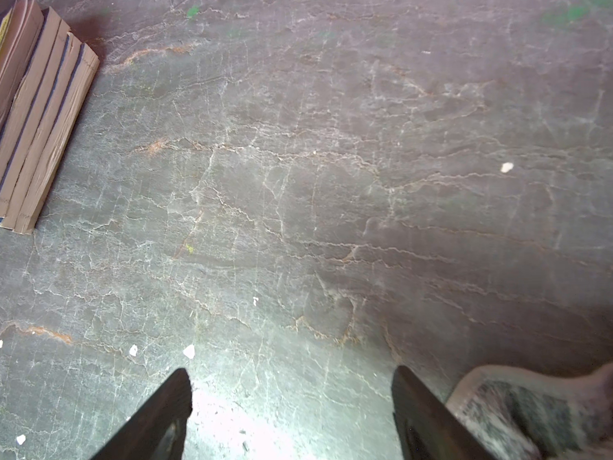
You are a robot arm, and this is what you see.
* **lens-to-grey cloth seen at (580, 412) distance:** 5.0 in
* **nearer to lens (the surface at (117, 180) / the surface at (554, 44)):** the surface at (554, 44)
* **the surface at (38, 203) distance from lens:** 9.7 in
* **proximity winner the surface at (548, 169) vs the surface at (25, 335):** the surface at (548, 169)
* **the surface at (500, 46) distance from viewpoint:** 7.9 in
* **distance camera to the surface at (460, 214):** 7.1 in
